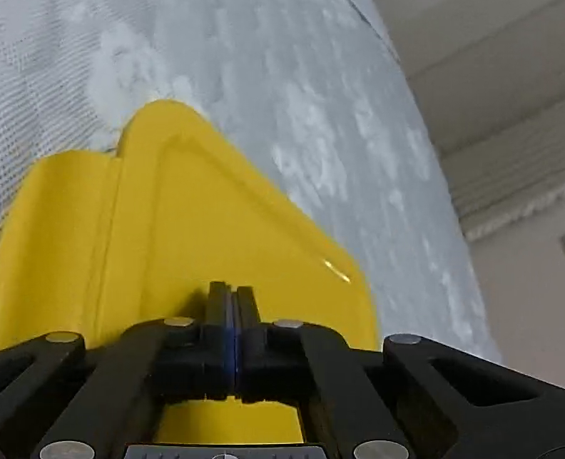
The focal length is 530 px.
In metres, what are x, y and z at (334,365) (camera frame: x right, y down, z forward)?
(0.009, 0.024, 0.093)

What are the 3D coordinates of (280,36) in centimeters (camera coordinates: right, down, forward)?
(0.0, -20.7, 55.2)

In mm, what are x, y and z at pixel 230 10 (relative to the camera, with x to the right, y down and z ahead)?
(-46, -202, 464)

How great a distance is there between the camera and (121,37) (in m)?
0.30

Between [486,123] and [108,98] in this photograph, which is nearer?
[108,98]

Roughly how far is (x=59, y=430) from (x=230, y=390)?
0.144 ft

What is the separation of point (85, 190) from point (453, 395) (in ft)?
0.32

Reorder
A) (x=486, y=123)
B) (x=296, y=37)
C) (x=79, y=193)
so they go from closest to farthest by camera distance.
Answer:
(x=79, y=193) < (x=296, y=37) < (x=486, y=123)

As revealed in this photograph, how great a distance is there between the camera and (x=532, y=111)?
71.86 inches

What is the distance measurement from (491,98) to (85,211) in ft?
6.15

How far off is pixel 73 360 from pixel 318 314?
14.9 cm

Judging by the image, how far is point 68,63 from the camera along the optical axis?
9.72 inches

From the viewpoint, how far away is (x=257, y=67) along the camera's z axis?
463mm

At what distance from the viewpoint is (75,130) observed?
236 mm

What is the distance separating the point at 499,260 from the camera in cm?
180.7

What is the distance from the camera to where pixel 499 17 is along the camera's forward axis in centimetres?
146.6

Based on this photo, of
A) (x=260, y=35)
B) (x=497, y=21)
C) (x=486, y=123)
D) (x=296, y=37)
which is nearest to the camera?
(x=260, y=35)

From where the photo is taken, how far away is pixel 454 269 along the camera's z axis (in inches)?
32.88

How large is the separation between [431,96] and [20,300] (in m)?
1.78

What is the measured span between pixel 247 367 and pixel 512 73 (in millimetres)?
1842

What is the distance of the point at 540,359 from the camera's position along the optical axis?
1.63 m

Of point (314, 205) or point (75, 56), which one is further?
point (314, 205)

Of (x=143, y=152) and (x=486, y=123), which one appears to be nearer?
(x=143, y=152)
